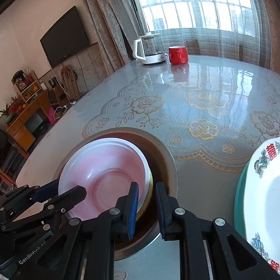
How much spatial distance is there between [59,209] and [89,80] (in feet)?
5.835

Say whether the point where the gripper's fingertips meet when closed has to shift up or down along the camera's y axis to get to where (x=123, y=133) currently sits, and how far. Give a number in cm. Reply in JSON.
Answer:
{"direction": "up", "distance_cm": 5.6}

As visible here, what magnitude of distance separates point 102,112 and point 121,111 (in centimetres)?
6.3

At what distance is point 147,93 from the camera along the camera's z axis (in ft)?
1.207

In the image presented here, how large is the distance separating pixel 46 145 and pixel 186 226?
0.434 meters

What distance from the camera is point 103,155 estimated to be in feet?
0.588

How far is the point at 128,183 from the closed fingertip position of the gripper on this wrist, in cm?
5.4

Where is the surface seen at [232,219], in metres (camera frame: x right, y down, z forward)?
(0.113, 0.096, 0.110)

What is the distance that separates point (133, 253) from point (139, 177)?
0.095 meters

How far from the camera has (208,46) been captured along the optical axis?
715mm

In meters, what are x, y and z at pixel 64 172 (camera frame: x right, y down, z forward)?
(-0.098, 0.040, 0.148)

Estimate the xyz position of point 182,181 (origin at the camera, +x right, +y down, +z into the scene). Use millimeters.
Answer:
(58, 57, 168)

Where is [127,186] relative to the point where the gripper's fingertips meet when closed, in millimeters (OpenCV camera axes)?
(-26, 16, 45)

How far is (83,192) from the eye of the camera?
0.134 m

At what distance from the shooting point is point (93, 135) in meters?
0.203

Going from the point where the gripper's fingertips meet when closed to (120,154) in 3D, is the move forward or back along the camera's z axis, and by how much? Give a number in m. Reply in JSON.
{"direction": "forward", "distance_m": 0.048}

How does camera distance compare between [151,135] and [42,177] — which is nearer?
[151,135]

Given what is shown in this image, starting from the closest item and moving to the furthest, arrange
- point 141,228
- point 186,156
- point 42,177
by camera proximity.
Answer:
point 141,228
point 186,156
point 42,177

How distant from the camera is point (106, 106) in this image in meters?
0.380

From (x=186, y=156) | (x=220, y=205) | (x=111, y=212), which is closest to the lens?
(x=111, y=212)

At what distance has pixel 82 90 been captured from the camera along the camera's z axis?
1686 mm

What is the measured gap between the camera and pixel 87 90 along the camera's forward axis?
1.668 m

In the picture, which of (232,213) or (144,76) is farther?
(144,76)

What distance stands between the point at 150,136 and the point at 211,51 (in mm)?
1021

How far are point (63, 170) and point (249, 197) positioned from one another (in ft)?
0.703

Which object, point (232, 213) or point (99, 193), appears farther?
point (99, 193)

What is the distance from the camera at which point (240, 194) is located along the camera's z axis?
117 mm
